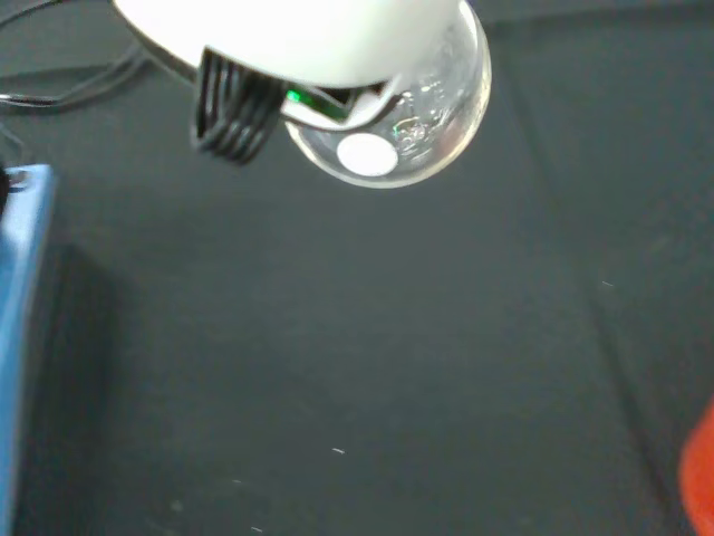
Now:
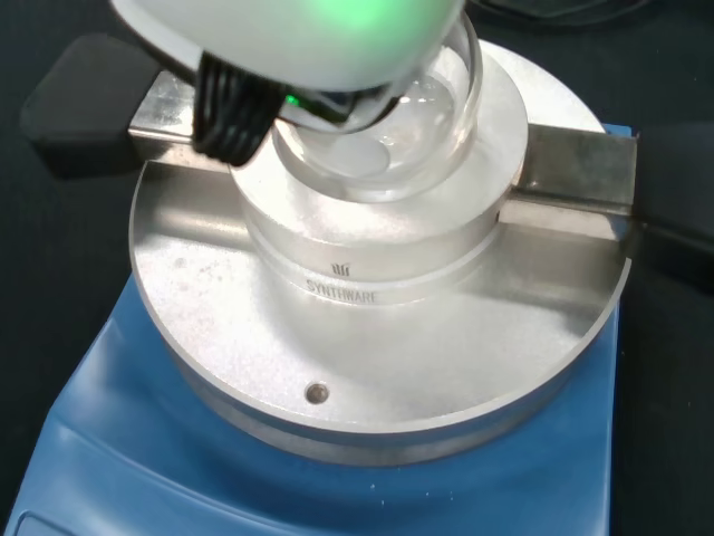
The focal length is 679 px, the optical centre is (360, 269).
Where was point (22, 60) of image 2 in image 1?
out of view
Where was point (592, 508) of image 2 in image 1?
out of view
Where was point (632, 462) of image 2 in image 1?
[102, 384]
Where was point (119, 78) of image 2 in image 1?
out of view
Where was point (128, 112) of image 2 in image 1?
out of view
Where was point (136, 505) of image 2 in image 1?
out of view
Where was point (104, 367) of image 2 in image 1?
out of view
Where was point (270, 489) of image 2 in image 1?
out of view
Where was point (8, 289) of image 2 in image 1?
out of view
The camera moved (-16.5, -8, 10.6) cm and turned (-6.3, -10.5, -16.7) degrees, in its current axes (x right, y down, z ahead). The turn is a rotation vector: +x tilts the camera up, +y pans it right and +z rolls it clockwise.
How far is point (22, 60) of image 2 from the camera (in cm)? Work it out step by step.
Same point in image 1: out of view, so can't triangulate
Depth by eye ≈ 35.7 cm
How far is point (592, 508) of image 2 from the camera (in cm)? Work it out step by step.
Same point in image 1: out of view, so can't triangulate
Depth by eye ≈ 18.0 cm
